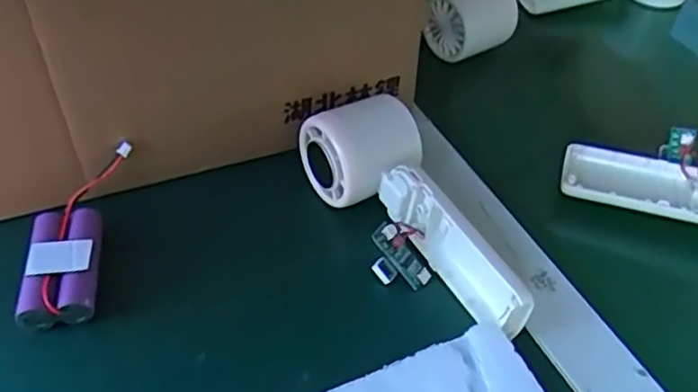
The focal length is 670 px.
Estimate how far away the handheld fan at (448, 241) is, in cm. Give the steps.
Edge pixels: (354, 102), (510, 338)
Actual size ≈ 15.9 cm
Apparent size = √((510 − 354)² + (338 − 102)²) = 283 px
Distance from the camera = focal length × actual size / apparent size = 670 × 15.9 / 283 = 37.6 cm
